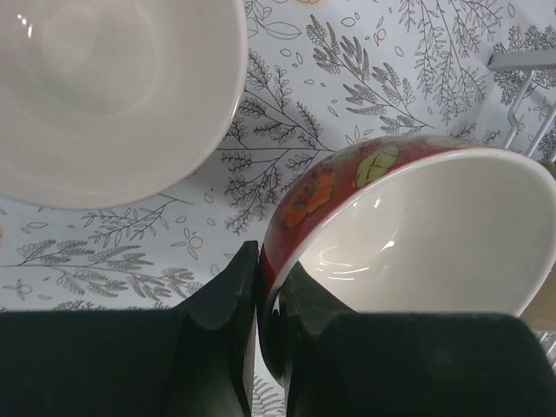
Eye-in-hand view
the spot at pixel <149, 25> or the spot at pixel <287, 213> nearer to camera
The spot at pixel <287, 213>, it seems.

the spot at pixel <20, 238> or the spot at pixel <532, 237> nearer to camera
The spot at pixel <532, 237>, it seems.

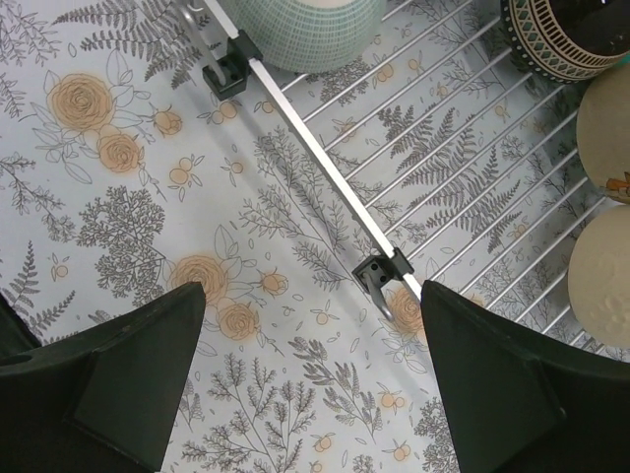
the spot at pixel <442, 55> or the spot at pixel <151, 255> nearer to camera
The spot at pixel <151, 255>, it seems.

